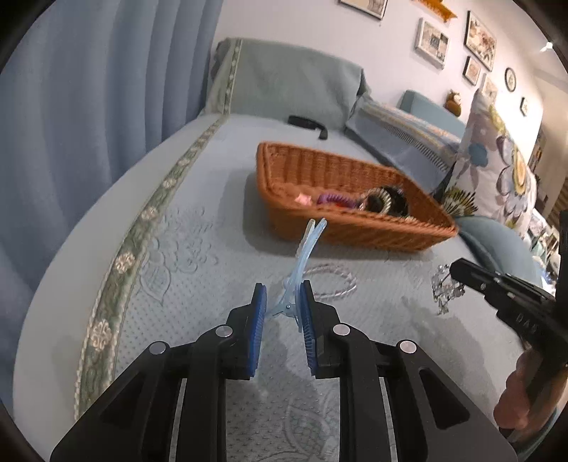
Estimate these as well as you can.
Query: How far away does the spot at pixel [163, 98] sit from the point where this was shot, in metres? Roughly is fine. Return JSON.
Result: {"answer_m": 0.53}
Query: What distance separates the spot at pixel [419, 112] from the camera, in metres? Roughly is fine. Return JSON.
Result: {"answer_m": 1.07}
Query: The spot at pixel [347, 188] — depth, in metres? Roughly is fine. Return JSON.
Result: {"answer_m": 0.36}
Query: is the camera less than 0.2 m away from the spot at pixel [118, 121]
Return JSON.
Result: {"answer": false}
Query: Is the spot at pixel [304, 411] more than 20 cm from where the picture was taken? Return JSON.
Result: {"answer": false}
